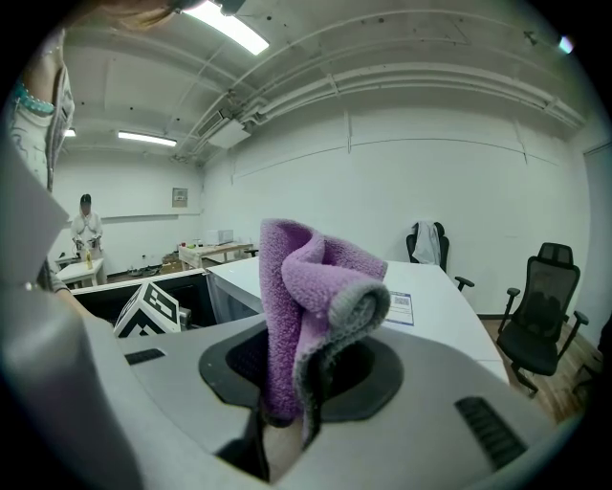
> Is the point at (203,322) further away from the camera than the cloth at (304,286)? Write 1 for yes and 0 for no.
1
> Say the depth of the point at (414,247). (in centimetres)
Close to 132.6 cm.
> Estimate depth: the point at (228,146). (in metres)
It's about 2.648 m away.
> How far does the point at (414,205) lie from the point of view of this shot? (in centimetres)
141.6 cm.
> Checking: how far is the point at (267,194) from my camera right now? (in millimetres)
It's 2482 mm away.
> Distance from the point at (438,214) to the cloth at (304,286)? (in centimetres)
The distance is about 195.6 cm.
